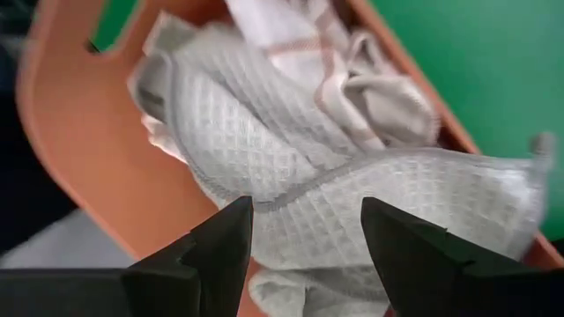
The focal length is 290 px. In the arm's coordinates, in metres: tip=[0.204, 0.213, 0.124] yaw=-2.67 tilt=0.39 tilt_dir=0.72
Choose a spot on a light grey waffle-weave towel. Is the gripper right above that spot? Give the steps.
Light grey waffle-weave towel: at (267, 150)
Where the gripper would land: (344, 153)
Error right in the picture ≈ -0.040 m
Error up in the picture ≈ 0.001 m
Picture right, in the arm's axes = (cos(yaw), sin(yaw)) = (cos(-2.67), sin(-2.67)) = (-0.891, -0.454)
Picture up, in the arm's axes = (-sin(yaw), cos(yaw)) = (0.454, -0.891)
Move = error right × picture right + error up × picture up = -0.040 × (-0.891, -0.454) + 0.001 × (0.454, -0.891) = (0.036, 0.017) m
Goal = tip + move = (0.204, 0.213) + (0.036, 0.017) = (0.240, 0.230) m
Length of the move = √(0.036² + 0.017²) = 0.040 m
Lined up (within 0.02 m)? 0.040 ≥ 0.02, so no
